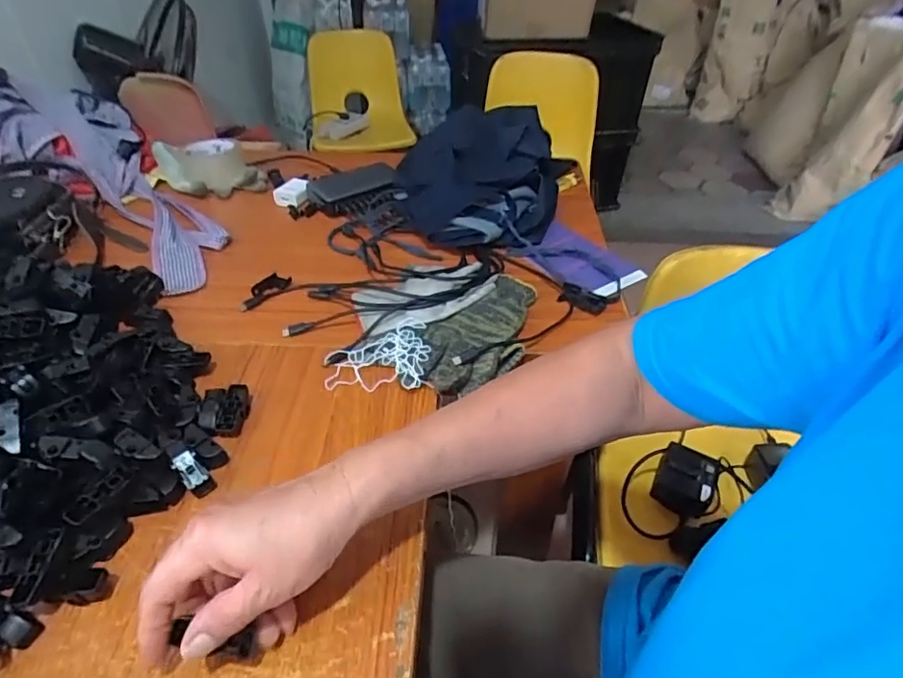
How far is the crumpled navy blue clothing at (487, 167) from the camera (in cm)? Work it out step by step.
Opposite edges: (396, 176), (557, 176)
Real span ≈ 23.0 cm
Span in the image = 557 - 396 = 161 px
Focal length ≈ 550 px
Depth = focal length * real span / span in the image = 550 * 23.0 / 161 = 78.6 cm
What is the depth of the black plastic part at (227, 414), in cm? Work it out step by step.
Opposite edges: (198, 411), (250, 410)
Real span ≈ 4.4 cm
Span in the image = sqrt((250 - 198)^2 + (411 - 410)^2) = 52 px
Depth = focal length * real span / span in the image = 550 * 4.4 / 52 = 46.5 cm
